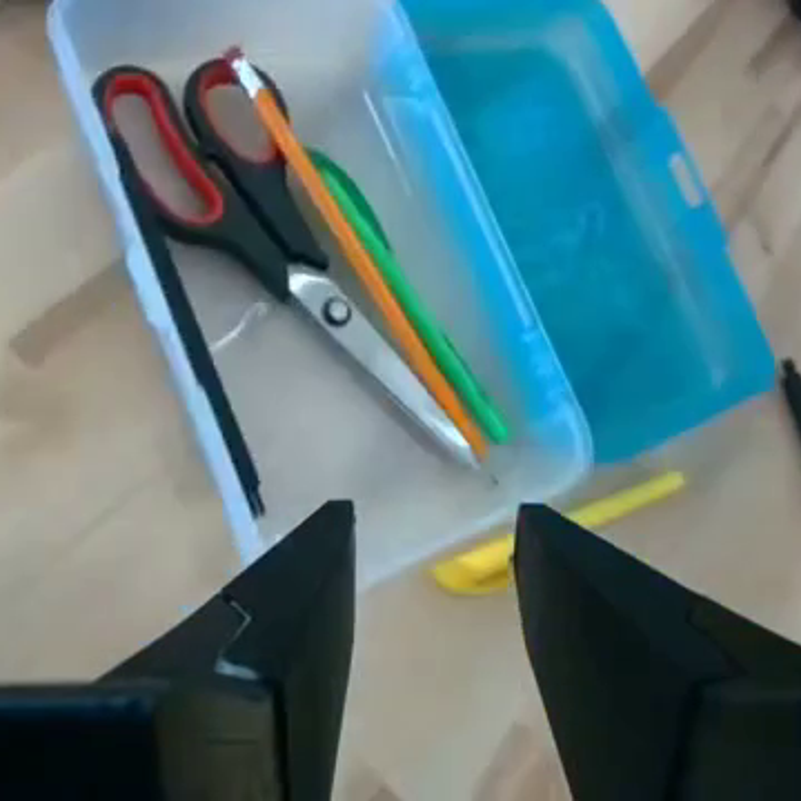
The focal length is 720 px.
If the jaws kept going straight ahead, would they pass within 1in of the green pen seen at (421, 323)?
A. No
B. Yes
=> B
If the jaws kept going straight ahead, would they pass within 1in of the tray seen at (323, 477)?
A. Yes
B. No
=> B
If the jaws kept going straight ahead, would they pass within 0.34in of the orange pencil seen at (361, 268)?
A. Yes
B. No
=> B
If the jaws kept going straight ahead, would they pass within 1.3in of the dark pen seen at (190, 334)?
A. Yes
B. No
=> B
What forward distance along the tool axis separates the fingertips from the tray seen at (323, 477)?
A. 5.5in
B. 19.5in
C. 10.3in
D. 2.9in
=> A
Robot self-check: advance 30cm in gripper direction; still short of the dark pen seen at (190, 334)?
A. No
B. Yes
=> A
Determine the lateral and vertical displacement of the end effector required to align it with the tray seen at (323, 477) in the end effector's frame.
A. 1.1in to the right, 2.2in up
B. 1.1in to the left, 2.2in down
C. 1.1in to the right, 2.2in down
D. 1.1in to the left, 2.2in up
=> B
